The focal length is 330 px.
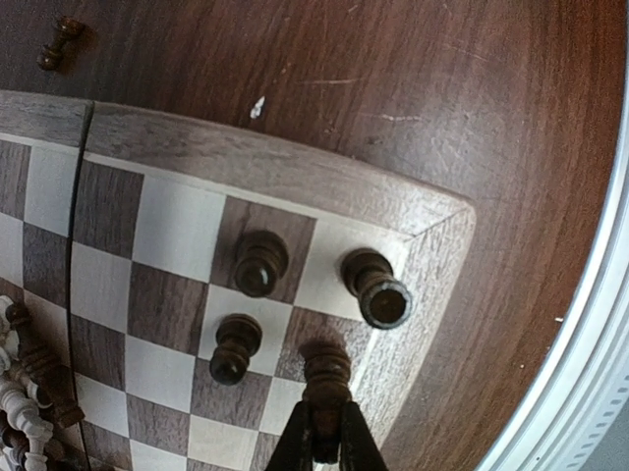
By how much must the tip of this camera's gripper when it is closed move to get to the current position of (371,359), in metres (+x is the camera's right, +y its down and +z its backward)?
(0.017, -0.010, -0.024)

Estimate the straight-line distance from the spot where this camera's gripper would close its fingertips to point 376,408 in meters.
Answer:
0.04

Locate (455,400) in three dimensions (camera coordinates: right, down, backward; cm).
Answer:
(7.0, 8.3, -15.4)

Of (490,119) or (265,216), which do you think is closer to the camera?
(265,216)

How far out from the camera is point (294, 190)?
10.2 cm

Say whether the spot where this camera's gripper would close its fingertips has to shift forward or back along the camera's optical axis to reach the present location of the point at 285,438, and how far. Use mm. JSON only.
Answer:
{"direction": "back", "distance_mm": 22}

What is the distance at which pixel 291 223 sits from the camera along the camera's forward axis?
0.10 m

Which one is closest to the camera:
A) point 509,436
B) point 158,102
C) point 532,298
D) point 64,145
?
point 64,145

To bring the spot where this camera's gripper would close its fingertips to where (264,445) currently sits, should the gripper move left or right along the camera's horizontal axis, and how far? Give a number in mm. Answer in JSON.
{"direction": "left", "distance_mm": 27}

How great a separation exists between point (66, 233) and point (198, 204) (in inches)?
2.27

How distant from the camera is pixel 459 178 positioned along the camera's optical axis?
129mm

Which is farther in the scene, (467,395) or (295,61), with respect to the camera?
(467,395)

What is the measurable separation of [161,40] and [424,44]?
11.1 centimetres

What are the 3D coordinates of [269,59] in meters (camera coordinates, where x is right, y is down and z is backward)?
(-0.021, -0.073, -0.116)

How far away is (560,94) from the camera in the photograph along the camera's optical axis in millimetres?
123

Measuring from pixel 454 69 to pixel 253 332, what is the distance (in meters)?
0.13

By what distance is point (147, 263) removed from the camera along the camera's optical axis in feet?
0.34

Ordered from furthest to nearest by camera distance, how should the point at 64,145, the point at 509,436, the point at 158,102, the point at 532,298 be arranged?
the point at 509,436 > the point at 532,298 > the point at 158,102 > the point at 64,145

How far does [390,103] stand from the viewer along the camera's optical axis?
0.12 meters

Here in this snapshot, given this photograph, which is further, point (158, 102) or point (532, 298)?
point (532, 298)

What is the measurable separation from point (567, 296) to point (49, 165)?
0.820ft

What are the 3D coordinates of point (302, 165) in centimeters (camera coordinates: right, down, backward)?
(-0.7, -2.5, -10.1)

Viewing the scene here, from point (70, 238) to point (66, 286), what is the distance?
20mm

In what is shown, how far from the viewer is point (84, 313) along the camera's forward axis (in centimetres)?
10.7

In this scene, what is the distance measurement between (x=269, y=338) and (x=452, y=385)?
0.10 m

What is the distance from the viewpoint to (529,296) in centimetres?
14.4

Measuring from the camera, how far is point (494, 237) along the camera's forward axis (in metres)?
0.14
